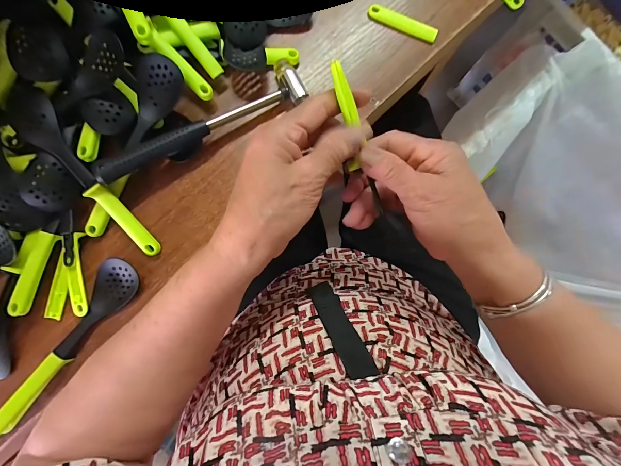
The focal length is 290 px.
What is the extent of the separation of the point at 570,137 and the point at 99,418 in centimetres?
96.6

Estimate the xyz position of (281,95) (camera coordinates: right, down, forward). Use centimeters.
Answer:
(-2.9, -13.5, 28.7)

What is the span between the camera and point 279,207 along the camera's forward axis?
0.19m

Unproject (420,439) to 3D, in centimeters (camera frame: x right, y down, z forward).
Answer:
(6.3, 11.8, 16.6)

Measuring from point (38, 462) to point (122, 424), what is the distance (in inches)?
2.31

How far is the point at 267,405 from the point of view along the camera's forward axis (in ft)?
0.64

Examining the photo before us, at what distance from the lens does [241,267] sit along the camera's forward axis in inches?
7.75

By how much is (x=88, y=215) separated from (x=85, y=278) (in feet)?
0.20

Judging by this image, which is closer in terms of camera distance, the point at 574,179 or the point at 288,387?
the point at 288,387

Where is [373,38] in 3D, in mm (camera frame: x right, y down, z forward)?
(67, -208, 311)

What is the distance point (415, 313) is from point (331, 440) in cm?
16.4

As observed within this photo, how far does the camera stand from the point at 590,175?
0.71 m

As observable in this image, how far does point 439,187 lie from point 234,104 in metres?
0.22

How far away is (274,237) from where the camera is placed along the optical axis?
197 mm

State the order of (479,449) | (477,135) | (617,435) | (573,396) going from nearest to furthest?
(479,449) < (617,435) < (573,396) < (477,135)

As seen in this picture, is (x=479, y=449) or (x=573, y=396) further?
(x=573, y=396)

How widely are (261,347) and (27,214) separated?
0.25 meters

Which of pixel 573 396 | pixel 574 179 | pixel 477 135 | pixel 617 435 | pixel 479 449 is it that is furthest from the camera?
pixel 574 179

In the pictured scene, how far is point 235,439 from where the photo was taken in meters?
0.18

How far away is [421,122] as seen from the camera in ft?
1.40

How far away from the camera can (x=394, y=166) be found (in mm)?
219

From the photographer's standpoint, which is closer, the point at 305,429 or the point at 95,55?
the point at 305,429

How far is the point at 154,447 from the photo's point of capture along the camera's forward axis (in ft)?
0.78
